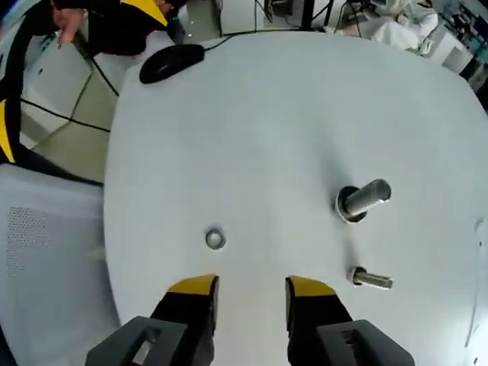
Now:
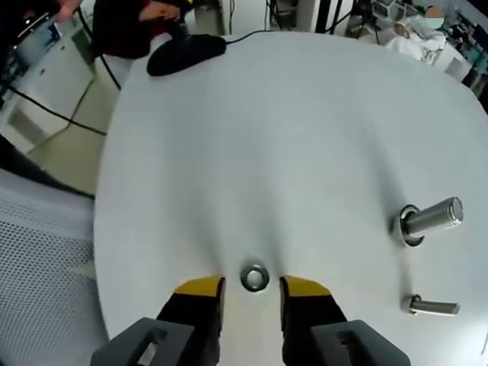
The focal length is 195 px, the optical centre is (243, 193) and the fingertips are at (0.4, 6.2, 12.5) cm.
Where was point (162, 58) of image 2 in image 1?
[151, 67]
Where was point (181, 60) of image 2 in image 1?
[167, 69]
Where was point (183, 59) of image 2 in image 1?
[169, 68]
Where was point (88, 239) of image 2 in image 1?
[99, 224]
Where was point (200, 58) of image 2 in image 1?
[184, 65]
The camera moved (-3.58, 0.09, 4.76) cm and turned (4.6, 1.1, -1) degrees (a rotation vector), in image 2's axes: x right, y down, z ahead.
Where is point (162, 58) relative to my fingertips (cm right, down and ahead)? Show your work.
Match in image 1: (151, 67)
Lens distortion: significant, but it mostly cancels in the depth
With the camera's turn undone = (151, 67) rotated by (-4.6, -1.1, 1) degrees = (153, 86)
Shift in y = 86 − 58 = 28 px
Pixels from centre = 86 − 193 = -107 px
Depth = (focal length × move down − pixels from centre × move ahead) ÷ shift = (195 × 0.09 − (-107) × 4.76) ÷ 28 = (17.55 − (-509.32)) ÷ 28 = 526.87 ÷ 28 = 18.8 cm
Right of the camera ≈ -10.3 cm
Down from the camera ≈ -17.2 cm
Offset = (right, down, depth) − fingertips = (-10.3, -17.2, 18.8) − (0.4, 6.2, 12.5) = (-10.7, -23.4, 6.3) cm
If I closed now, would that point be between the fingertips? no
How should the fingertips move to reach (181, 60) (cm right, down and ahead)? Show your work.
Match in image 1: (167, 69)
Lens distortion: significant, but it mostly cancels in the depth
With the camera's turn undone = (167, 69) rotated by (-4.6, -1.1, 1) degrees = (168, 88)
Shift in y = 88 − 60 = 28 px
Pixels from centre = 88 − 193 = -105 px
Depth = (focal length × move down − pixels from centre × move ahead) ÷ shift = (195 × 0.09 − (-105) × 4.76) ÷ 28 = (17.55 − (-499.8)) ÷ 28 = 517.35 ÷ 28 = 18.5 cm
Right of the camera ≈ -7.4 cm
Down from the camera ≈ -15.8 cm
Offset = (right, down, depth) − fingertips = (-7.4, -15.8, 18.5) − (0.4, 6.2, 12.5) = (-7.8, -22.0, 6.0) cm
If I closed now, would that point be between the fingertips? no
